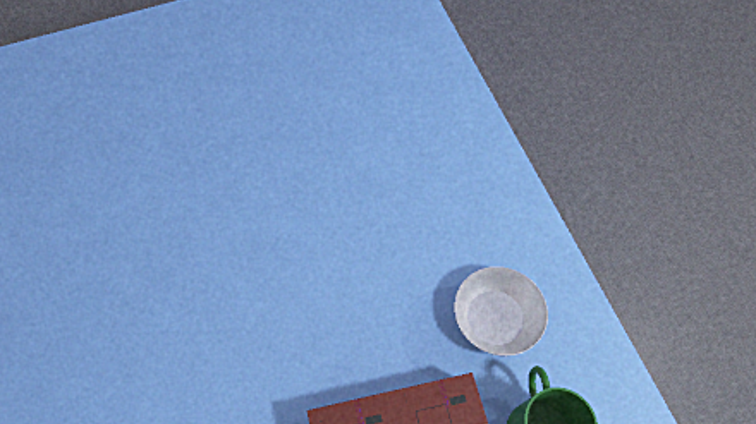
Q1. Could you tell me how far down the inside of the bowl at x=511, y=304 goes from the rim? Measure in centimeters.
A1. 3.5 cm

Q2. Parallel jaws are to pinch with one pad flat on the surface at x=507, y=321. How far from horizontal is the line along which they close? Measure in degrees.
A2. 90°

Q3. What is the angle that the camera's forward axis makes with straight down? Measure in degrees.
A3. 27°

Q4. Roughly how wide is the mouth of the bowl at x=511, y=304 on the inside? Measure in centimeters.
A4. 12.9 cm

